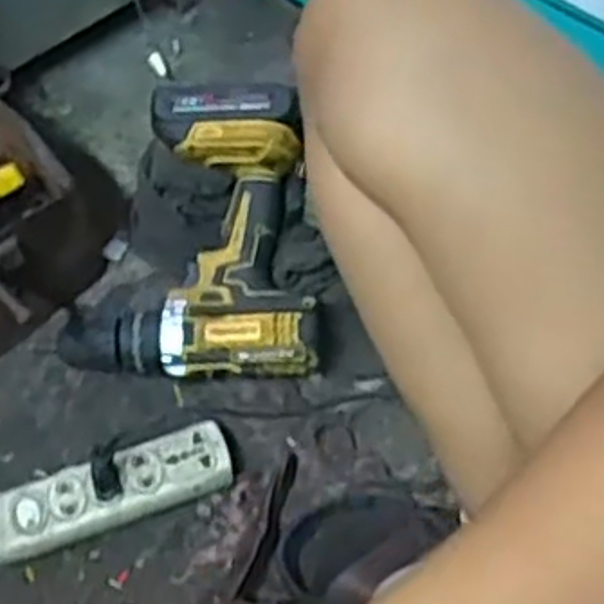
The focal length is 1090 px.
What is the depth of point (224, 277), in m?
0.812
